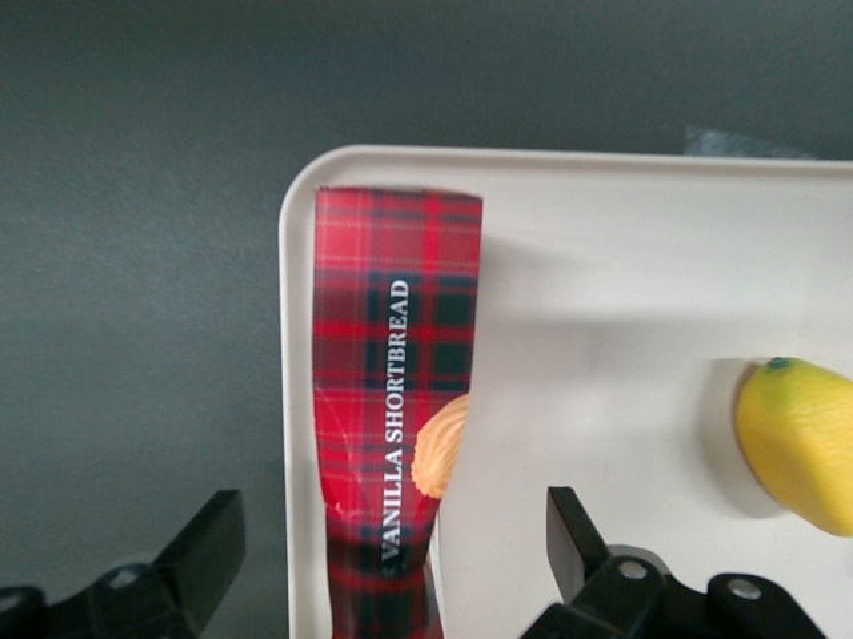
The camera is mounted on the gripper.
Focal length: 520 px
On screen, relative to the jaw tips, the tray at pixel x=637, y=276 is higher.
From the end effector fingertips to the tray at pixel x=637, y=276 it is 15 cm.
